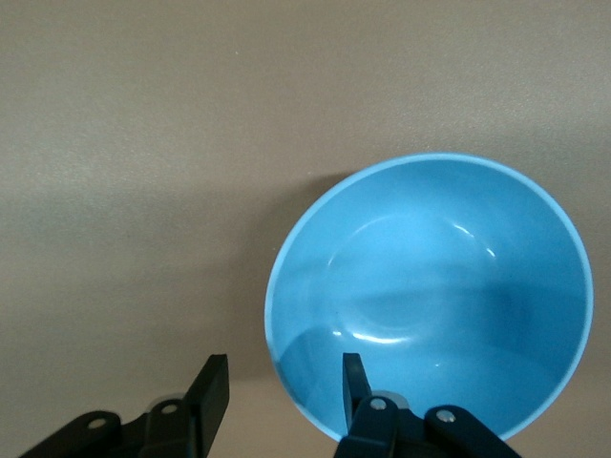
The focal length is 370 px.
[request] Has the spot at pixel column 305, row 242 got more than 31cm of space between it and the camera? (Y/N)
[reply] N
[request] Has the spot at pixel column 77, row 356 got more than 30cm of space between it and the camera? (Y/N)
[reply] N
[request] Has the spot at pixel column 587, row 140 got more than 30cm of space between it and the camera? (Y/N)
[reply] N
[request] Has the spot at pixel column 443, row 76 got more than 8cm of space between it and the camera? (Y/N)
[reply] Y
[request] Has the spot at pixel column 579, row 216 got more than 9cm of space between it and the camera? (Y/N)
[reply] Y
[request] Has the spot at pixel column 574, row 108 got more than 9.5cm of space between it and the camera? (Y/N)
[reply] Y
